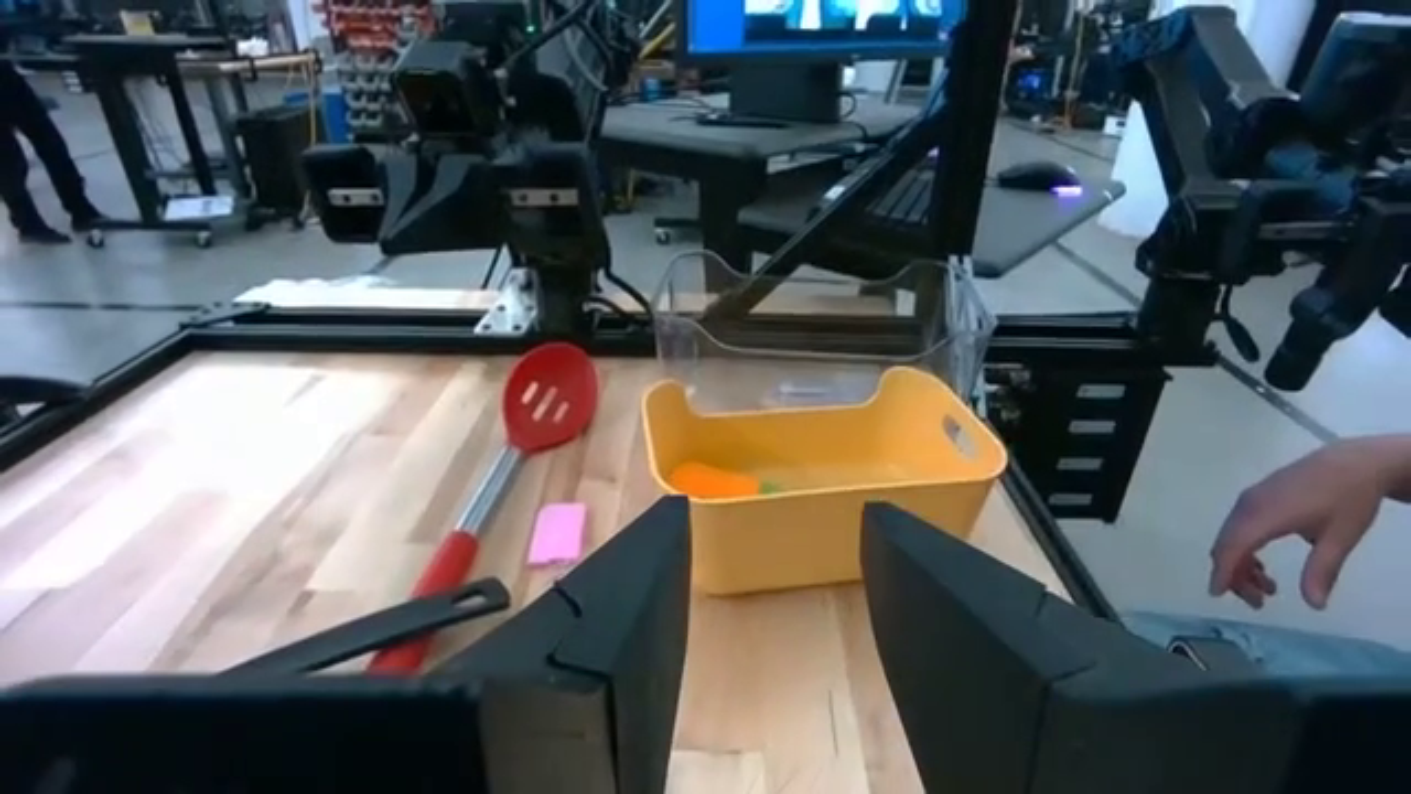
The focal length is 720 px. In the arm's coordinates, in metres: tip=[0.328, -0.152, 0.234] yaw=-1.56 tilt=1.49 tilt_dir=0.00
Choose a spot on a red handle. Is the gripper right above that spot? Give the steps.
Red handle: pixel (448, 570)
Spot straight below the gripper: below the image
Gap right in the image ≈ -0.160 m
Gap up in the image ≈ 0.286 m
Image right, in the arm's axes = (cos(yaw), sin(yaw)) = (cos(-1.56), sin(-1.56)) = (0.011, -1.000)
Image up, in the arm's axes = (-sin(yaw), cos(yaw)) = (1.000, 0.011)
Move = gap right · image right + gap up · image up = -0.160 · (0.011, -1.000) + 0.286 · (1.000, 0.011) = (0.284, 0.163) m
Target = tip + move = (0.328, -0.152) + (0.284, 0.163) = (0.612, 0.011) m
Length of the move = √(0.284² + 0.163²) = 0.327 m
Lined up (within 0.02 m)? 0.327 ≥ 0.02, so no
